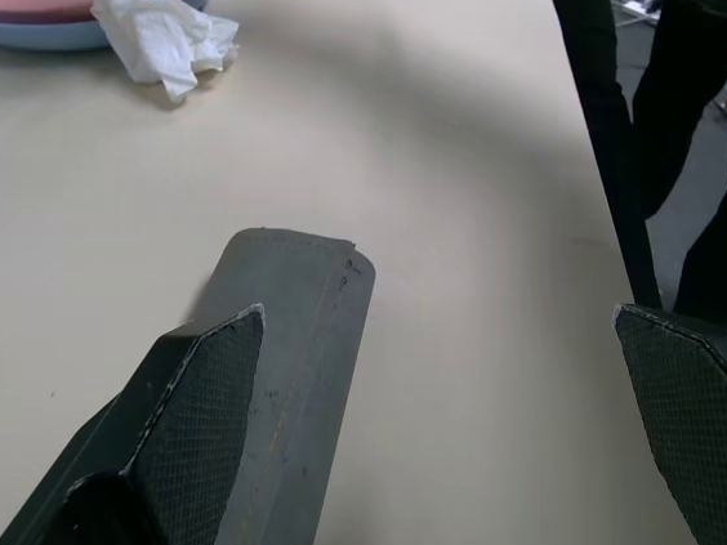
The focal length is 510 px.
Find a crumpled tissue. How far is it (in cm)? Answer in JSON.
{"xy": [163, 47], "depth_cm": 28.1}
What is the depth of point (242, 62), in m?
0.32
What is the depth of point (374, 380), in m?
0.19
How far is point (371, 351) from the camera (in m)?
0.20
